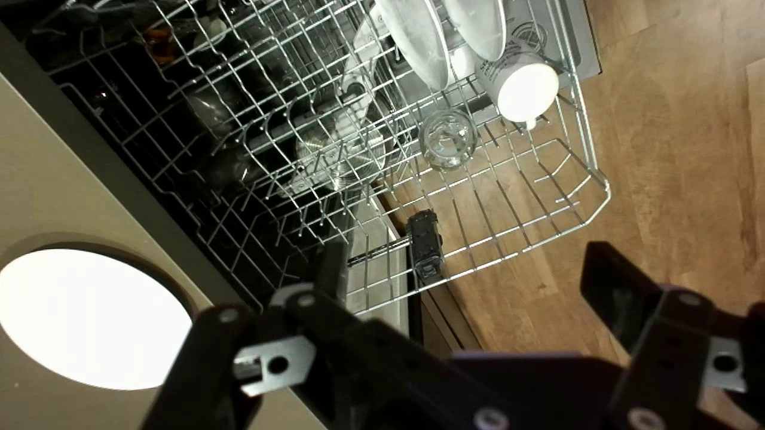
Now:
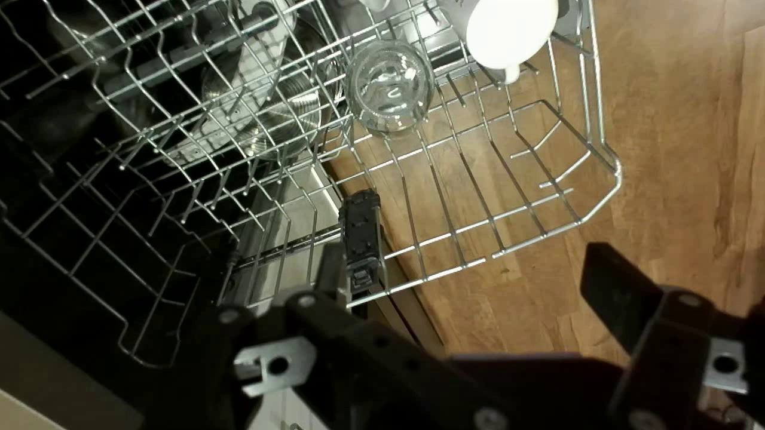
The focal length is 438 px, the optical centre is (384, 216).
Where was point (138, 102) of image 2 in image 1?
[268, 153]
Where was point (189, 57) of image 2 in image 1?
[307, 122]
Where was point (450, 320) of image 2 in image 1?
[493, 334]
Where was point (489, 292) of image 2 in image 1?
[528, 307]
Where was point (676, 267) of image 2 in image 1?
[708, 280]
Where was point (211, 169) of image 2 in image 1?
[313, 199]
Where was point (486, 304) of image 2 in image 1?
[527, 319]
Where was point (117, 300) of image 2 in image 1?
[255, 292]
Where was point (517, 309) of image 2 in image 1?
[556, 322]
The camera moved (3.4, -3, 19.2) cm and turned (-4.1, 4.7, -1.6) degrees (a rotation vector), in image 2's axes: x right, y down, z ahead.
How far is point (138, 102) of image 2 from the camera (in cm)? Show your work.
Match in image 1: (268, 153)
Lens distortion: small
With the camera's turn undone = (268, 153) rotated by (4.1, -4.7, 1.6) degrees = (229, 115)
Shift in x = 229 - 138 = 91 px
Pixels from centre = 229 - 384 = -155 px
Depth = (focal length * move right - pixels from centre * move ahead) / shift = (438 * 3.4 - (-155) * 19.2) / 91 = (1489.2 - (-2976)) / 91 = 4465.2 / 91 = 49.1 cm
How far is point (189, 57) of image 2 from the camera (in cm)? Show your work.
Match in image 1: (307, 122)
Lens distortion: small
With the camera's turn undone = (307, 122) rotated by (4.1, -4.7, 1.6) degrees = (271, 84)
Shift in x = 271 - 189 = 82 px
Pixels from centre = 271 - 384 = -113 px
Depth = (focal length * move right - pixels from centre * move ahead) / shift = (438 * 3.4 - (-113) * 19.2) / 82 = (1489.2 - (-2169.6)) / 82 = 3658.8 / 82 = 44.6 cm
